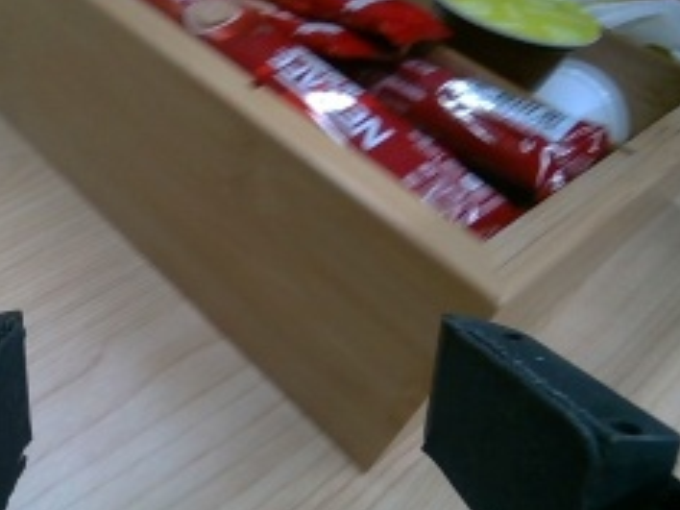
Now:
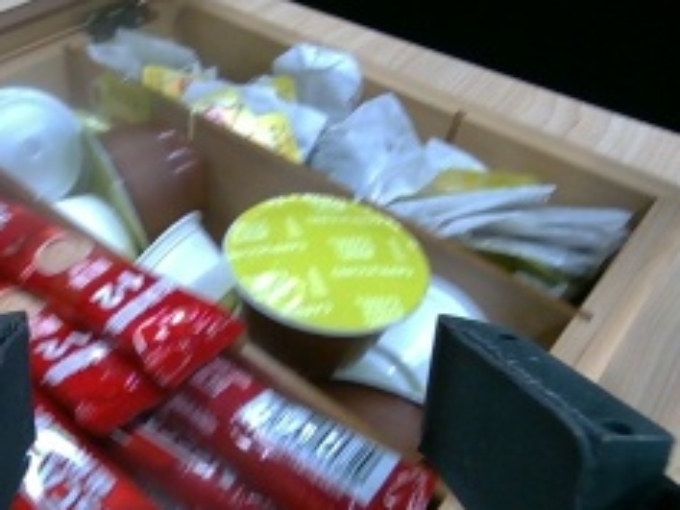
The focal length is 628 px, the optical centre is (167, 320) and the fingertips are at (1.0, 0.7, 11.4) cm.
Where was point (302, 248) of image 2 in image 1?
out of view
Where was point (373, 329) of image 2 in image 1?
[558, 45]
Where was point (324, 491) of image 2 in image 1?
[520, 131]
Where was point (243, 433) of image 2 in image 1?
[449, 98]
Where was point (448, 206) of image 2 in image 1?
[600, 10]
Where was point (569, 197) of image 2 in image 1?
out of view
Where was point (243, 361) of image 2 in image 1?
[447, 58]
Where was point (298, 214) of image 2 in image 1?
out of view
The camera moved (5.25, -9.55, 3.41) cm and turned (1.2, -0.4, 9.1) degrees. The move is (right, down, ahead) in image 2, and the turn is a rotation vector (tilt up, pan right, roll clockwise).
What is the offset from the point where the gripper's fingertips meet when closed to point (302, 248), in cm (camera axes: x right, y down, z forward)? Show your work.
In image 1: out of view, so can't triangulate
Estimated depth ≈ 16.3 cm
Right of the camera = (x - centre x) * depth / focal length = (302 - 167) * 16.3 / 628 = 3.5 cm
Down from the camera = (y - centre y) * depth / focal length = (248 - 320) * 16.3 / 628 = -1.9 cm
Offset = (right, down, depth) - fingertips = (3.5, -1.9, 16.3) - (1.0, 0.7, 11.4) = (2.5, -2.6, 4.9) cm
Between the fingers? no
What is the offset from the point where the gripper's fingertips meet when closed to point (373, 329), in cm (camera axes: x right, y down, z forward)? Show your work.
In image 1: (558, 45)
Lens distortion: small
Corrected for the turn = (558, 45) rotated by (-1.2, 0.4, -9.1) degrees = (513, 1)
Disparity in y = 1 - 329 = -328 px
Pixels from centre = 1 - 320 = -319 px
Depth = (focal length * move down - pixels from centre * move ahead) / disparity = (628 * (-9.55) - (-319) * 3.41) / (-328) = (-5997.4 - (-1087.79)) / (-328) = -4909.61 / (-328) = 15.0 cm
Right of the camera = (x - centre x) * depth / focal length = (373 - 167) * 15.0 / 628 = 4.9 cm
Down from the camera = (y - centre y) * depth / focal length = (329 - 320) * 15.0 / 628 = 0.2 cm
Offset = (right, down, depth) - fingertips = (4.9, 0.2, 15.0) - (1.0, 0.7, 11.4) = (3.9, -0.5, 3.6) cm
Between the fingers? no
